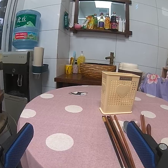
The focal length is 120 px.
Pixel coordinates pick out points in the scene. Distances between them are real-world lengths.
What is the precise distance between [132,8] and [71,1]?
2.661 ft

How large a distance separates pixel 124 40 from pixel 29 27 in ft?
3.592

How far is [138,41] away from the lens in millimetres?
1299

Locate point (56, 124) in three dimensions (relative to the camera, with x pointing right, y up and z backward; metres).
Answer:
(-0.086, -0.125, -0.334)

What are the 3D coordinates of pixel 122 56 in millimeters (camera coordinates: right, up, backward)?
(485, 354, -1377)

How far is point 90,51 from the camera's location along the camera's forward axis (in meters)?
1.428

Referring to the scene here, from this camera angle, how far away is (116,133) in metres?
0.300

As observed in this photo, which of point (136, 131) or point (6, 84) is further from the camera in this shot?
point (6, 84)

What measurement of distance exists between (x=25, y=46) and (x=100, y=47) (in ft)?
2.898

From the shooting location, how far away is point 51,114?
39.3 cm

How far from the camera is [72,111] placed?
1.436 feet

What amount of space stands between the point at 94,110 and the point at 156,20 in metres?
1.541

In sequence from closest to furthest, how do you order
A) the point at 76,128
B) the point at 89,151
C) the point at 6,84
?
1. the point at 89,151
2. the point at 76,128
3. the point at 6,84

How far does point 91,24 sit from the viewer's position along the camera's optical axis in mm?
1267

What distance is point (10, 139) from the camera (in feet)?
0.233

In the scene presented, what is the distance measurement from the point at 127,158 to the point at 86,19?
1.442 metres

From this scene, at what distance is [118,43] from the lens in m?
1.350

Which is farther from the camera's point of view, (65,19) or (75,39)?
(75,39)

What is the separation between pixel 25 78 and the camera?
2.971ft

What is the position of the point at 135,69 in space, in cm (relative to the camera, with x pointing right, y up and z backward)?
(44.7, 13.1, -93.2)

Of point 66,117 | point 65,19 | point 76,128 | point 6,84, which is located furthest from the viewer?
point 65,19

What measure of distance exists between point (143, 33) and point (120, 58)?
47.8 cm

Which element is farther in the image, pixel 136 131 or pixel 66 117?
pixel 66 117
